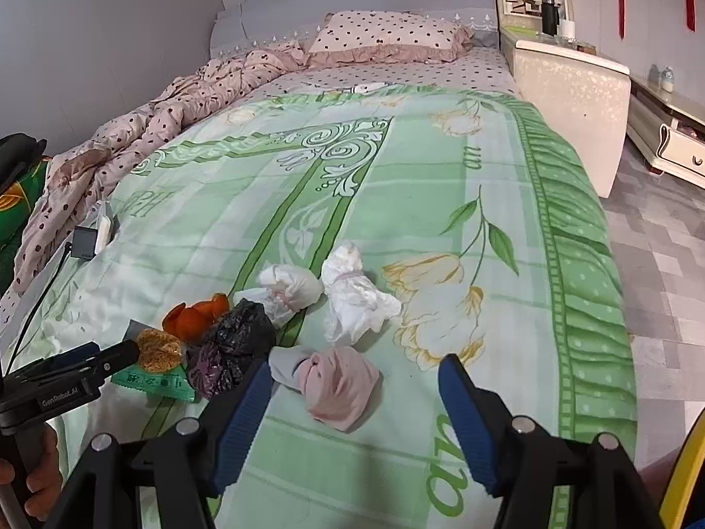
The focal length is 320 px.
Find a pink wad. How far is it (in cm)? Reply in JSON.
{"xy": [338, 386], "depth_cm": 18.0}
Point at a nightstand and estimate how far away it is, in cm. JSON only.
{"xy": [569, 88], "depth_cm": 72.4}
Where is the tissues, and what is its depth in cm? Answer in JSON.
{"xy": [354, 299], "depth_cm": 23.3}
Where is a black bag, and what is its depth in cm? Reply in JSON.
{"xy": [241, 335], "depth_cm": 20.8}
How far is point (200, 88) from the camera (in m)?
1.292
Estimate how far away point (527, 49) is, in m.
0.717
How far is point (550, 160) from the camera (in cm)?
33.8
